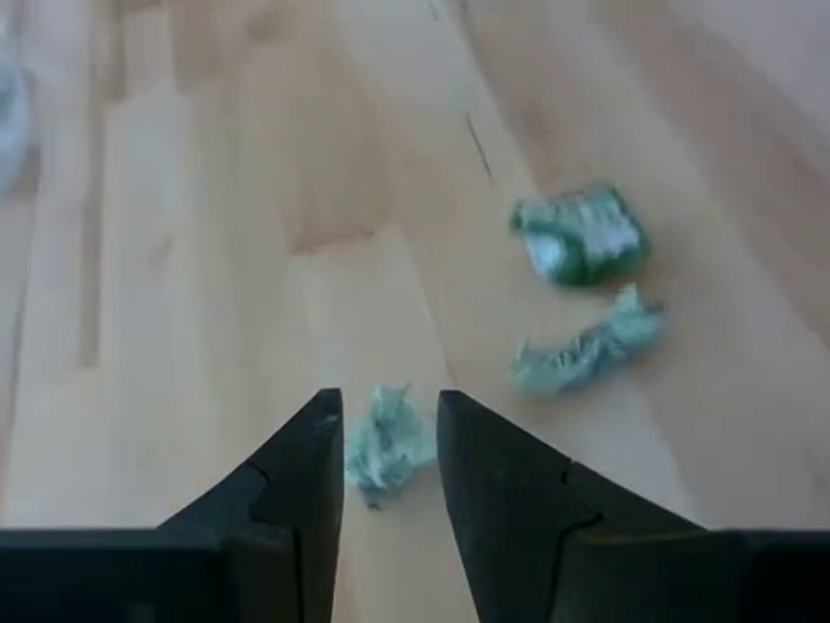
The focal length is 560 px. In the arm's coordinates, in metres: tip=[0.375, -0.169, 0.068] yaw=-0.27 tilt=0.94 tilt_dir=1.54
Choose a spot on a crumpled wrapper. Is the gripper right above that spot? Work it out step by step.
Crumpled wrapper: at (386, 449)
Where the gripper would land: (440, 488)
Error right in the picture ≈ -0.010 m
Error up in the picture ≈ 0.006 m
Picture right, in the arm's axes = (cos(yaw), sin(yaw)) = (cos(-0.27), sin(-0.27)) = (0.964, -0.267)
Picture up, in the arm's axes = (-sin(yaw), cos(yaw)) = (0.267, 0.964)
Move = error right · picture right + error up · picture up = -0.010 · (0.964, -0.267) + 0.006 · (0.267, 0.964) = (-0.008, 0.008) m
Target = tip + move = (0.375, -0.169) + (-0.008, 0.008) = (0.367, -0.161) m
Distance to move = √((-0.008)² + 0.008²) = 0.011 m
Lined up (within 0.02 m)? 0.011 < 0.02, so yes
